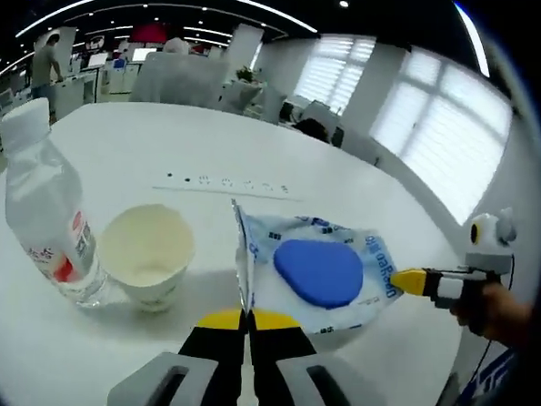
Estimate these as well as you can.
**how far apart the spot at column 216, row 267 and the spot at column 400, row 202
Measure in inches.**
29.7 inches

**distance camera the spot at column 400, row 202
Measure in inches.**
26.2 inches

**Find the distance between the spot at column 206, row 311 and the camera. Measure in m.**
0.173 meters

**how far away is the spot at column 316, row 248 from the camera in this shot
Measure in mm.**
185 millimeters

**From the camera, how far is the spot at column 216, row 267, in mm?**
219 millimeters

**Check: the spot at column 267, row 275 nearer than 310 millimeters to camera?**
Yes

